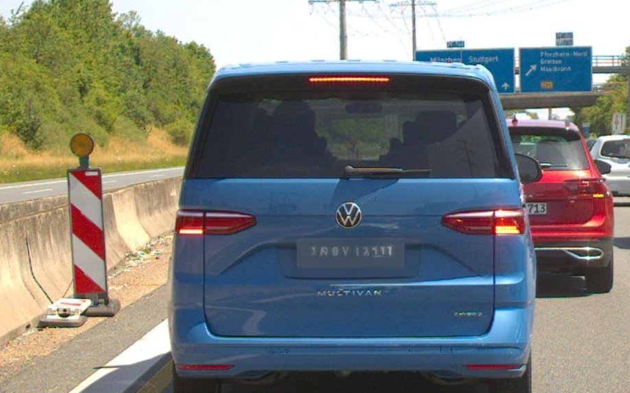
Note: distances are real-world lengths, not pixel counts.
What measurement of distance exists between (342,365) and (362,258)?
0.54 meters

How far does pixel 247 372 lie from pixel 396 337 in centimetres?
75

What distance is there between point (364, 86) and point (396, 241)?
78cm

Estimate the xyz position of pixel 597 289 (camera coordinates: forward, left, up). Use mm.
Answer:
(22072, -2646, -867)

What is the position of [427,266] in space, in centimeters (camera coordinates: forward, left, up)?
(1170, -56, -35)

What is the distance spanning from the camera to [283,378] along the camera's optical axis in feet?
40.1

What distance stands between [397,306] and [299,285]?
0.50m

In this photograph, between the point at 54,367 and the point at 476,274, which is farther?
the point at 54,367

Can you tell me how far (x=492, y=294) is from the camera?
1166 cm

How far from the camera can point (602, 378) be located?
47.0 ft

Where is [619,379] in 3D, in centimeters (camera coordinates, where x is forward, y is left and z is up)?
(1448, -186, -112)

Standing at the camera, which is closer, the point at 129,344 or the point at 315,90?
the point at 315,90

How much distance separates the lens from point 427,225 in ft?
38.3

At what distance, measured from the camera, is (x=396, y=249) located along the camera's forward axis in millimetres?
11651

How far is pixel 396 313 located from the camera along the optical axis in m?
11.7

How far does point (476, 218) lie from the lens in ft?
38.2

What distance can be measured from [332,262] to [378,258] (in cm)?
23

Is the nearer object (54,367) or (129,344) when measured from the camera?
(54,367)

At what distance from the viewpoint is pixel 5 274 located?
680 inches

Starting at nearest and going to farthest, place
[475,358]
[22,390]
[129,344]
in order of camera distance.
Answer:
1. [475,358]
2. [22,390]
3. [129,344]

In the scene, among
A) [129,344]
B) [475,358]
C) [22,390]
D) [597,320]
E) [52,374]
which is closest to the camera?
[475,358]

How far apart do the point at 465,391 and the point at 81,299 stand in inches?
291

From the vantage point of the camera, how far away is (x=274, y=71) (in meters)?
12.1
